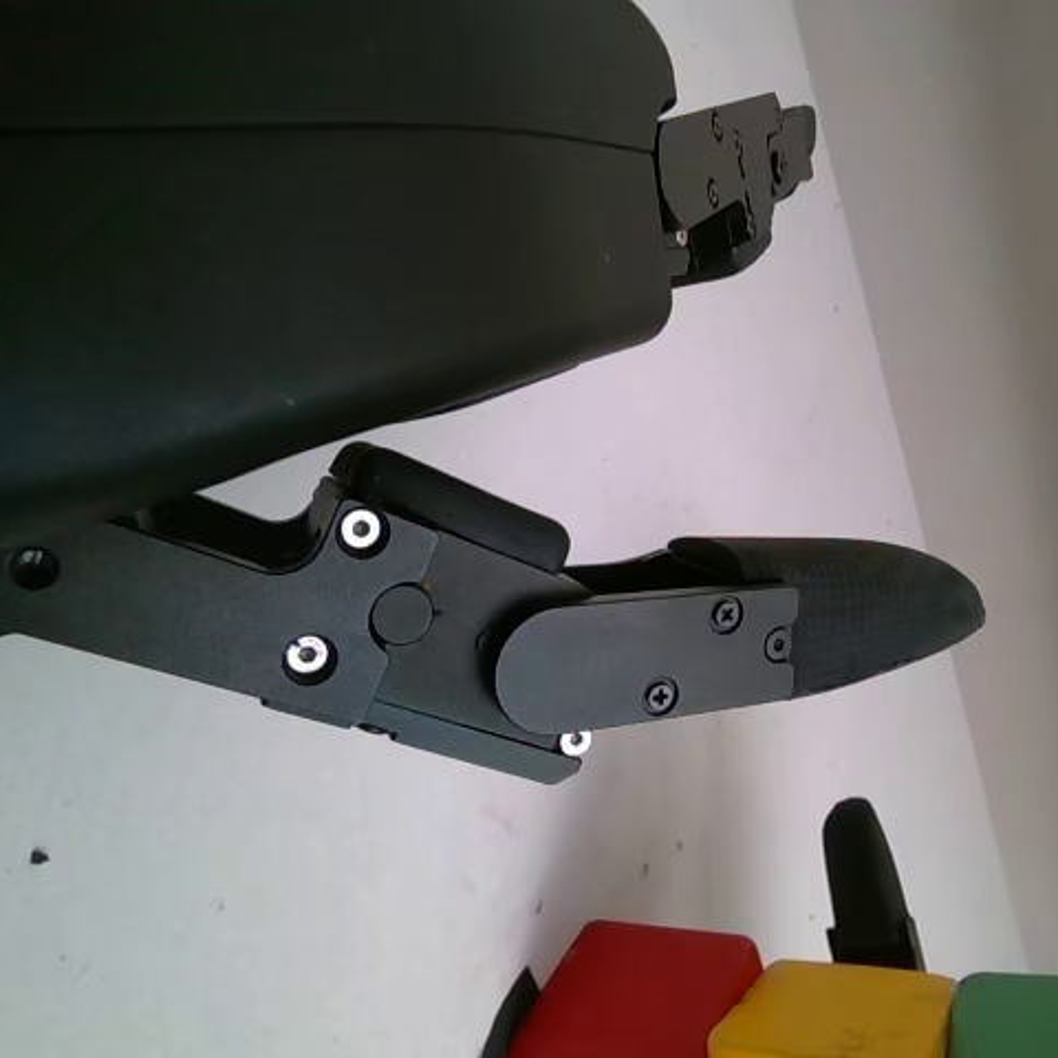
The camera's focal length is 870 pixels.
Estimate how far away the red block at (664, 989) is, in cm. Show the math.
Physical size: about 4.8 cm
Edge pixels: (545, 989), (748, 989)
Apparent size = 748 - 545 = 203 px
Depth = focal length * physical size / apparent size = 870 * 4.8 / 203 = 20.6 cm
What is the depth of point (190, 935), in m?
0.137
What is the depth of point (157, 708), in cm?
13.6
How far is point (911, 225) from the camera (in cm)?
46.4
